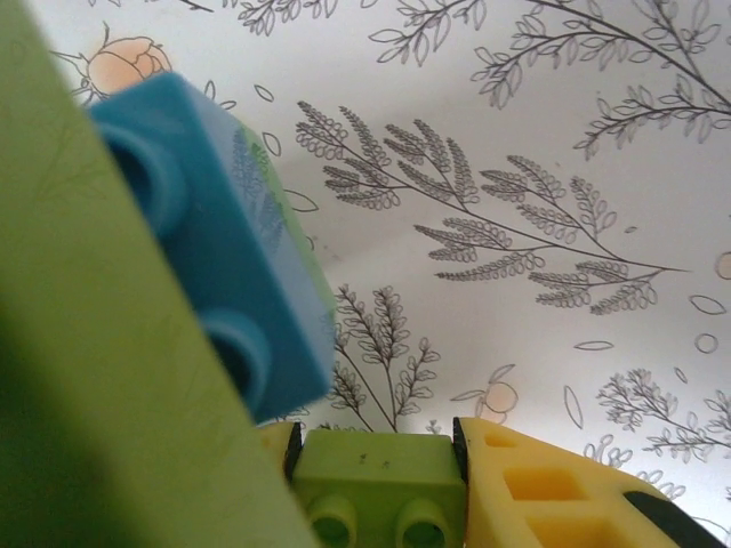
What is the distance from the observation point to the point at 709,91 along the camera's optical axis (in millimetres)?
115

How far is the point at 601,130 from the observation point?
115 mm

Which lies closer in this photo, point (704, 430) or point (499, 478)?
point (499, 478)

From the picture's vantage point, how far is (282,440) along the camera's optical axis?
8.2 centimetres

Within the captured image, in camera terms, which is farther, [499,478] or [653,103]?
[653,103]

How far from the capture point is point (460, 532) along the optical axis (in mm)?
77

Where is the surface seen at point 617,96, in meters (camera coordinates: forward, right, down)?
(0.114, 0.064, -0.046)

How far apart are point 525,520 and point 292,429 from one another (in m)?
0.05

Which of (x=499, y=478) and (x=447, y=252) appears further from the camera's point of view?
(x=447, y=252)

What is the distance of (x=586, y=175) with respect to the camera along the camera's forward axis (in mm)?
116

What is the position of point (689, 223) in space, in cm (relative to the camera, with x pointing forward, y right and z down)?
(12.0, 8.7, -1.4)

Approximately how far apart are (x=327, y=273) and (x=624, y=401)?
93mm

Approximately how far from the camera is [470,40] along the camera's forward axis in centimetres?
10.9

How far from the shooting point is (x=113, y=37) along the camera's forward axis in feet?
0.34

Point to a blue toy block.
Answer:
(218,244)

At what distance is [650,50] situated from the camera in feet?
0.37

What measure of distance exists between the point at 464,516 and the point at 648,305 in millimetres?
83

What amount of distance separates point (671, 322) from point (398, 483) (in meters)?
0.10
